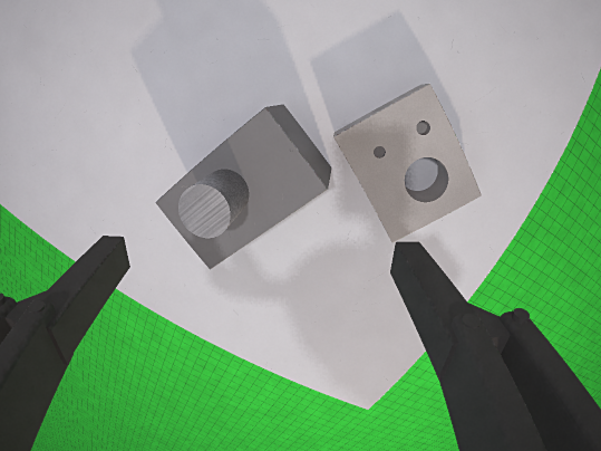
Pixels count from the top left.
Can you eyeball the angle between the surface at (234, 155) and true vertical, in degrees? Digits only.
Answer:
90
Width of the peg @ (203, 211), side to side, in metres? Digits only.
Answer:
0.027
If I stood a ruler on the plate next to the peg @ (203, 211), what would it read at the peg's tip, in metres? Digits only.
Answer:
0.033
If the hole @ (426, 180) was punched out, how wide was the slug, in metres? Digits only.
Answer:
0.028
